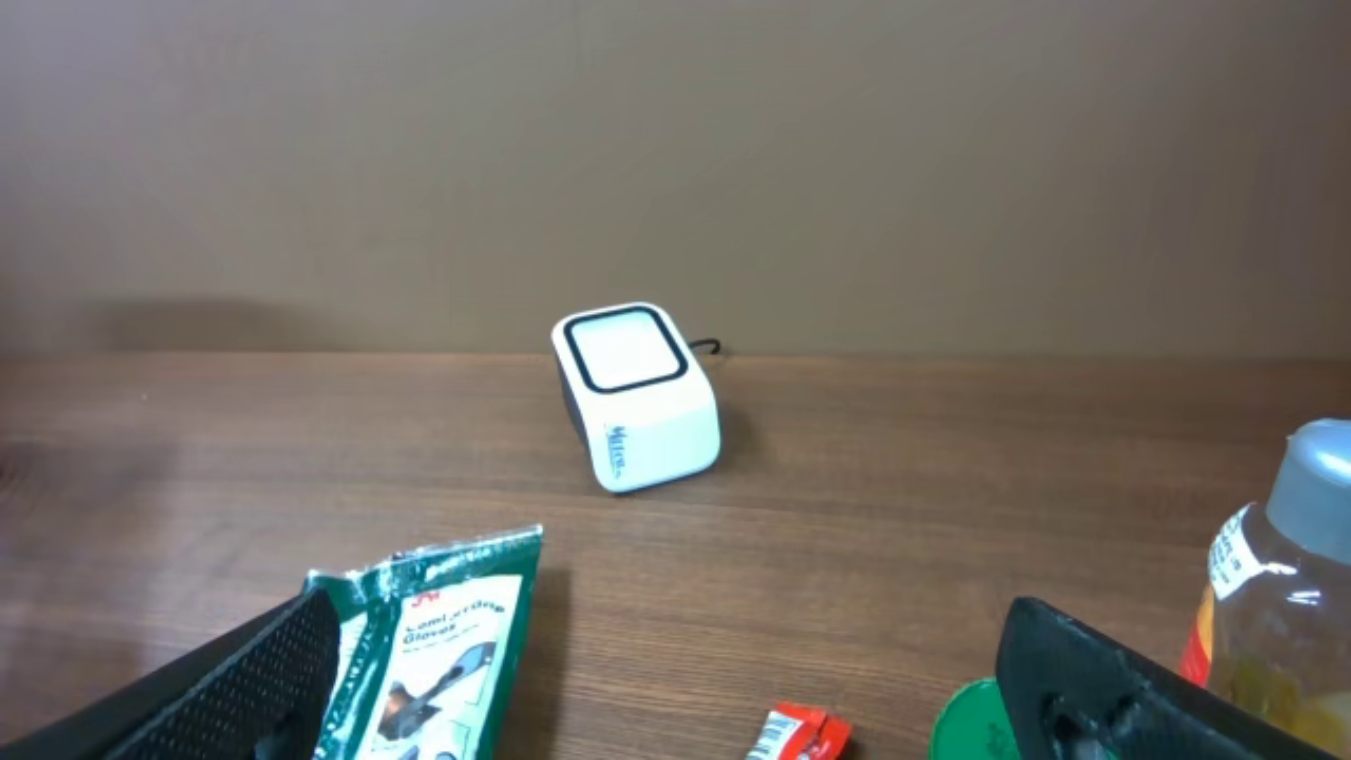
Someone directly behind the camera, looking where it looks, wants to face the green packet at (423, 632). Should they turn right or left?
left
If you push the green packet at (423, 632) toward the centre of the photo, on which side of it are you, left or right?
left
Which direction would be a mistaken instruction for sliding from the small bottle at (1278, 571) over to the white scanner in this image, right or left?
right
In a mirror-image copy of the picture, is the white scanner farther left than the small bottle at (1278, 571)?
no
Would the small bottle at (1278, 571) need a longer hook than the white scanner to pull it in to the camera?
no
